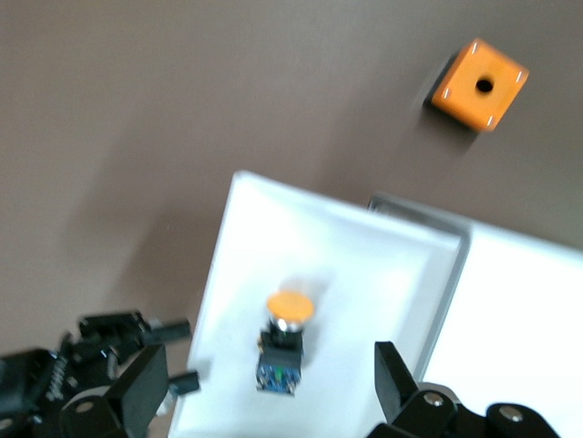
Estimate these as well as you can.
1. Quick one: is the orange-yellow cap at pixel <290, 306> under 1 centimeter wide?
No.
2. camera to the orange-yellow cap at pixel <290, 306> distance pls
~29.9 centimeters.
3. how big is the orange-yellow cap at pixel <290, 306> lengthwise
~4.1 centimeters.
